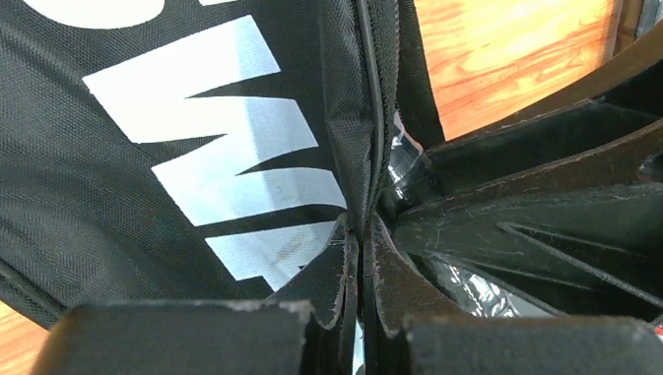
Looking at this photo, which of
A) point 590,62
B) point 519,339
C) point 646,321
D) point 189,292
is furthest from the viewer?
point 590,62

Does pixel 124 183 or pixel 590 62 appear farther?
pixel 590 62

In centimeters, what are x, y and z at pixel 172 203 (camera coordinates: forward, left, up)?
(15.4, 5.5, -0.5)

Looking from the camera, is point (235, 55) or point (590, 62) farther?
point (590, 62)

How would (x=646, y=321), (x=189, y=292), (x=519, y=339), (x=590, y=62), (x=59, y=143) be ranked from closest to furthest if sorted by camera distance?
(x=519, y=339) < (x=646, y=321) < (x=59, y=143) < (x=189, y=292) < (x=590, y=62)

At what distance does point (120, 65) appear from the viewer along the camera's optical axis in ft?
0.442

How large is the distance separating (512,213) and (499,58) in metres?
0.120

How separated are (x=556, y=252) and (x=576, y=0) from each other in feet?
0.584

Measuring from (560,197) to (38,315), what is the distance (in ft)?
0.521

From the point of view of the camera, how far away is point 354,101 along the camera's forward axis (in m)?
0.112

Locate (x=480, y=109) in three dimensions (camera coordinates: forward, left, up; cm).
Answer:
(21.0, -7.6, 4.0)

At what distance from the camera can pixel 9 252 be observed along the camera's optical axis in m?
0.134

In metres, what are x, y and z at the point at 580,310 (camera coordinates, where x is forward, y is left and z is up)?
(0.128, -0.078, -0.039)

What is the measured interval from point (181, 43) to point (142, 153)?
38 millimetres

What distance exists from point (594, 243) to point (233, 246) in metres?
0.124

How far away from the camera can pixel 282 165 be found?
0.165m

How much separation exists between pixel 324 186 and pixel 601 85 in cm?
10.3

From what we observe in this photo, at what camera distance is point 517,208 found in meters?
0.115

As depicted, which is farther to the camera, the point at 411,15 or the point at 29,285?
the point at 411,15

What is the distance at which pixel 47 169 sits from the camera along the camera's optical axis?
0.440 feet

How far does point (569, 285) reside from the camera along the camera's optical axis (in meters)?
0.131

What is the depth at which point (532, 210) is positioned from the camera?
0.115 metres

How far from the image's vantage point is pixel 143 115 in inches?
5.57
